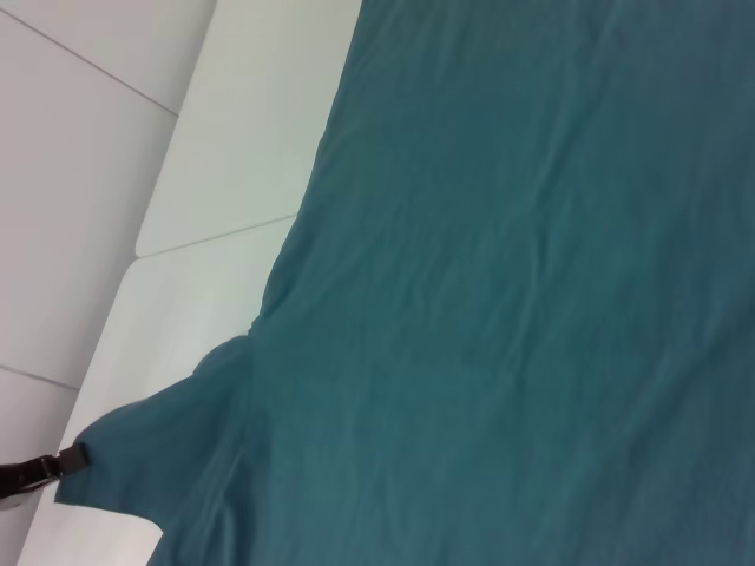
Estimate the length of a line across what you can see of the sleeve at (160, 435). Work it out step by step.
Physical span ≈ 8.6 cm
Edges: (140, 402), (194, 489)
Span in pixels = √((194 − 140)² + (489 − 402)²) = 102 px
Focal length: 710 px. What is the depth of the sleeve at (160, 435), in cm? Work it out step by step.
Depth = focal length × physical span / span in pixels = 710 × 8.6 / 102 = 59.9 cm
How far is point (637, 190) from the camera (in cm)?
38.5
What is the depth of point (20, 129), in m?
0.866
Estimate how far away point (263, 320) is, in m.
0.587
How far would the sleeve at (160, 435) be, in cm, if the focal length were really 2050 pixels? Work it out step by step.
Depth = focal length × physical span / span in pixels = 2050 × 8.6 / 102 = 172.8 cm
